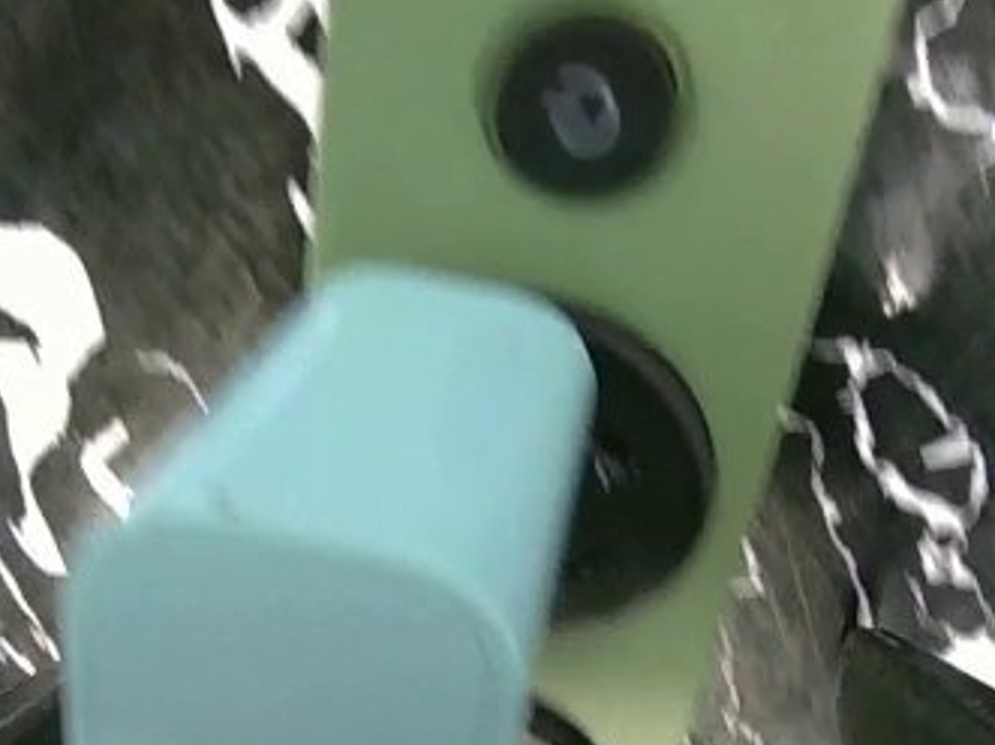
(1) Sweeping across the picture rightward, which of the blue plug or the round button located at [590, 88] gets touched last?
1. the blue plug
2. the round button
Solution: 2. the round button
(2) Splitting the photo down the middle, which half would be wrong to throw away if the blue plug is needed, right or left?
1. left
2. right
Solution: 1. left
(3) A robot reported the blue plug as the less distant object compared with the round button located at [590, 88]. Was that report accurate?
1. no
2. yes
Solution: 2. yes
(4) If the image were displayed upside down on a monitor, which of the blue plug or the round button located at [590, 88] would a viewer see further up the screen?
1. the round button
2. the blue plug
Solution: 2. the blue plug
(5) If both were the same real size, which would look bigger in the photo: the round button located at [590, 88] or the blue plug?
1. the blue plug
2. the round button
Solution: 1. the blue plug
